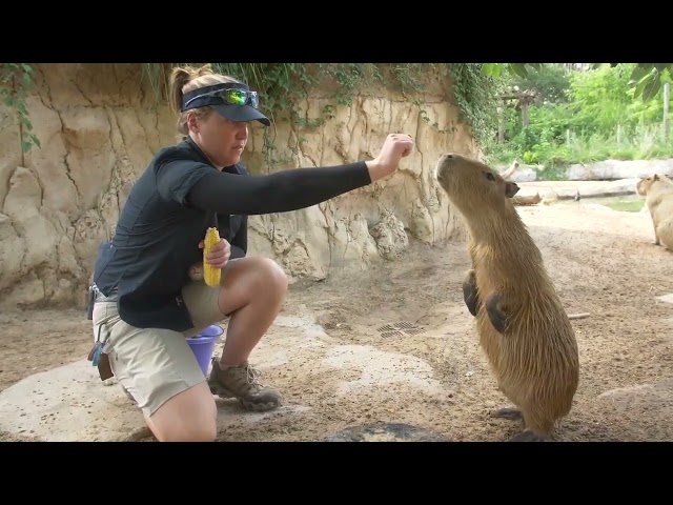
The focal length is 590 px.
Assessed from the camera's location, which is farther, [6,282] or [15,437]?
[6,282]

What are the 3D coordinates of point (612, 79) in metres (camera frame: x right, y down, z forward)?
(8.18, -5.13, 17.36)

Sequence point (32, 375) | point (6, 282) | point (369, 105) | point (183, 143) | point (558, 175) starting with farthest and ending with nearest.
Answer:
1. point (558, 175)
2. point (369, 105)
3. point (6, 282)
4. point (32, 375)
5. point (183, 143)

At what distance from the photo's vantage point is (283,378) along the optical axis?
3.55m

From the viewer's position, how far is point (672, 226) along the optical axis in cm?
753

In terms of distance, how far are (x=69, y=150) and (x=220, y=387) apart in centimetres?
315

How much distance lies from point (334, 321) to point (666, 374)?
257 centimetres

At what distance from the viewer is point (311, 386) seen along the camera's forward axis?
338 cm

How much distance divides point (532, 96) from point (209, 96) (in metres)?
15.9

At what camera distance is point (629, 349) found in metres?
3.91

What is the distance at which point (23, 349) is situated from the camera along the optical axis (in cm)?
415

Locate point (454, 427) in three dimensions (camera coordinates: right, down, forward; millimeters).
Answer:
(559, 827, 2766)

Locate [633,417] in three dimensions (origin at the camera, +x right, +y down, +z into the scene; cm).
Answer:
(140, 78, 276)

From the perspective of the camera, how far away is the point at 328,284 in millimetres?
6176

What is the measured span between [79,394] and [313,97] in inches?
160

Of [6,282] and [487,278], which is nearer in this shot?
[487,278]

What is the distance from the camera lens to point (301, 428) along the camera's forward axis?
9.06ft

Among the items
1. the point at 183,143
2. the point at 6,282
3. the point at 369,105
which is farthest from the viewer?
the point at 369,105

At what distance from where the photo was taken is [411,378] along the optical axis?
3.44m

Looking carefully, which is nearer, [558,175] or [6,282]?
[6,282]

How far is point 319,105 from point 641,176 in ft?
36.8

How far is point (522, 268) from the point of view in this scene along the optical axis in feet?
8.98

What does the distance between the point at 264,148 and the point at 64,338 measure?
258 cm
